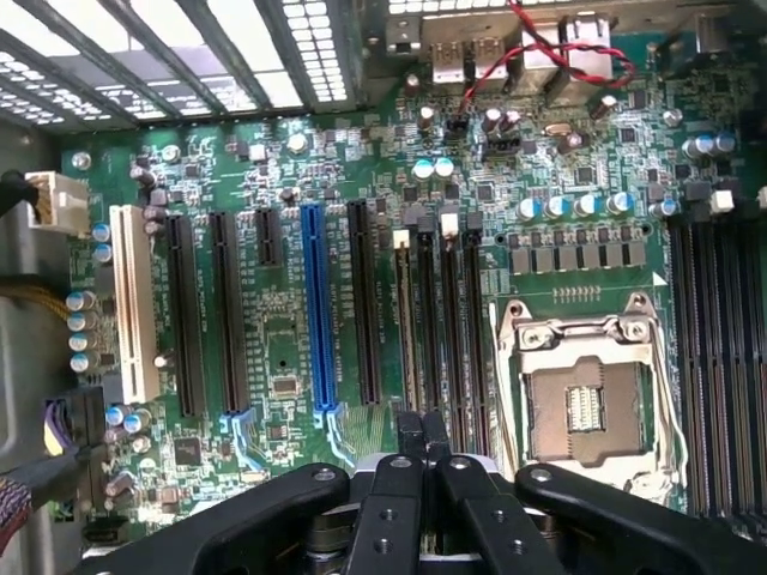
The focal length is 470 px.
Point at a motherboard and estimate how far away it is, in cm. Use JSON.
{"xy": [291, 282], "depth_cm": 21.4}
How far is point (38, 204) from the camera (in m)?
0.187
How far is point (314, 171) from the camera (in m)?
0.214
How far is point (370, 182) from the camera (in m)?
0.214
